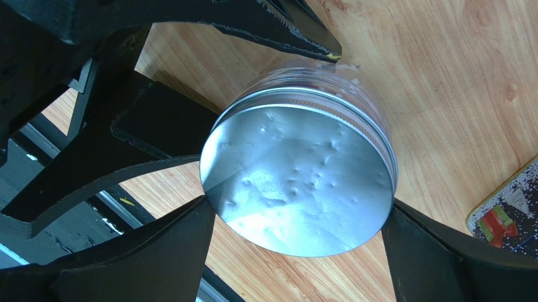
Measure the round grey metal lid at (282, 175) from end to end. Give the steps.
Physical span ≈ 7.8 cm
Opposite edges: (204, 147), (388, 215)
Span in pixels = √((388 - 204)² + (215 - 147)²) = 196 px
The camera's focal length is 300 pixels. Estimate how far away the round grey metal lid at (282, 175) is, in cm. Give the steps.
Depth = focal length · physical span / span in pixels = 300 · 7.8 / 196 = 11.9 cm
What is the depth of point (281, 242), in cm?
13.6
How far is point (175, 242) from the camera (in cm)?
10.3
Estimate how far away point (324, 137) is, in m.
0.11
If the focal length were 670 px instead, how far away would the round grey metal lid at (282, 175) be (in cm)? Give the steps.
Depth = focal length · physical span / span in pixels = 670 · 7.8 / 196 = 26.7 cm
